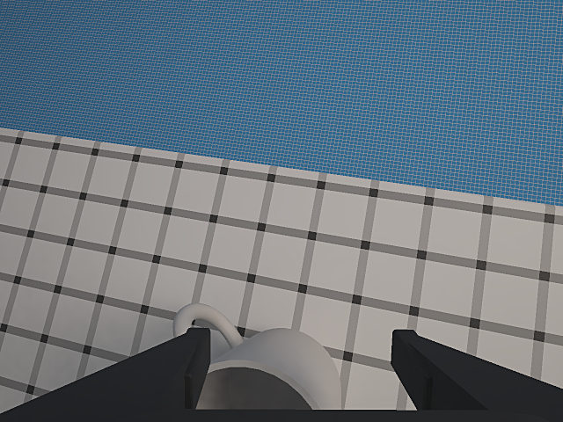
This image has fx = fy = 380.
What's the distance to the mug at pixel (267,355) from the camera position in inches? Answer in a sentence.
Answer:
The distance from the camera to the mug at pixel (267,355) comes out to 7.3 in.
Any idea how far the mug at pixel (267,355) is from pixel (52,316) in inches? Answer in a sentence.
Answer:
The 3D distance between the mug at pixel (267,355) and pixel (52,316) comes to 8.9 in.
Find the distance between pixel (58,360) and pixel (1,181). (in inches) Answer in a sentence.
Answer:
Taking depth into account, pixel (58,360) and pixel (1,181) are 6.7 in apart.
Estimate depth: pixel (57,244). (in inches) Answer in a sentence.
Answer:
From the viewpoint of this photo, pixel (57,244) is 12.8 in away.
